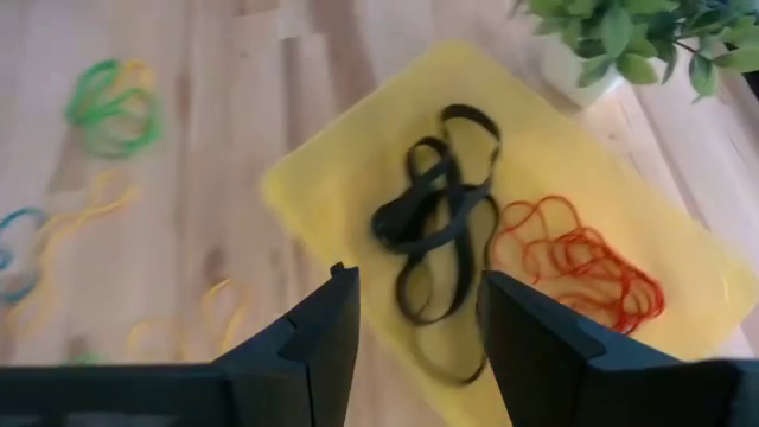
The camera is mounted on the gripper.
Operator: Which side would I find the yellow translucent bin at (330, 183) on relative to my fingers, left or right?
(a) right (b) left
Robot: b
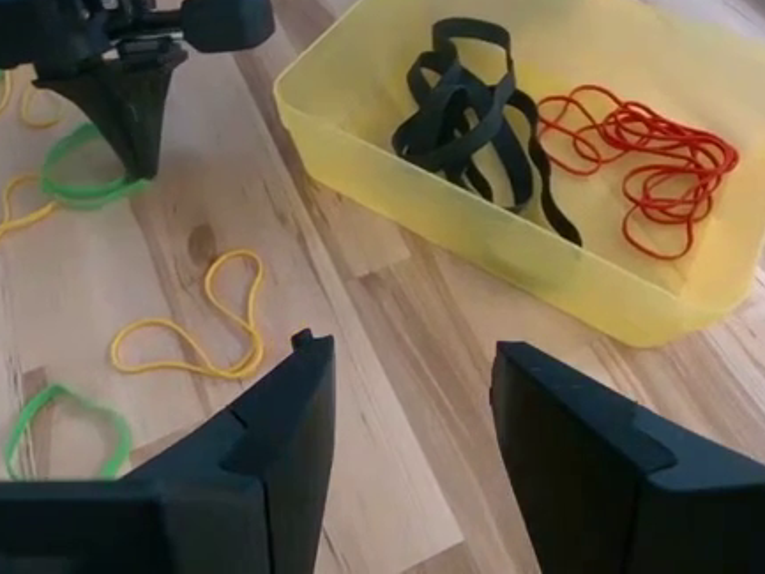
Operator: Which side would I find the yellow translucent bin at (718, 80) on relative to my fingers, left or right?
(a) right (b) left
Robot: a
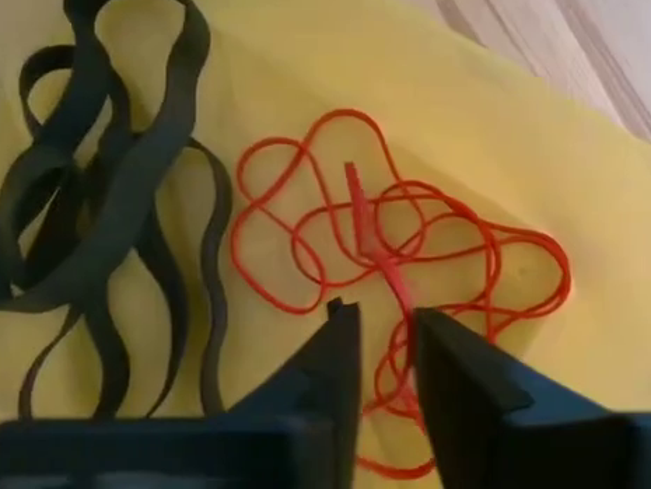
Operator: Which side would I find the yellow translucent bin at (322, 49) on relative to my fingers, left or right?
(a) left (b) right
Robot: a
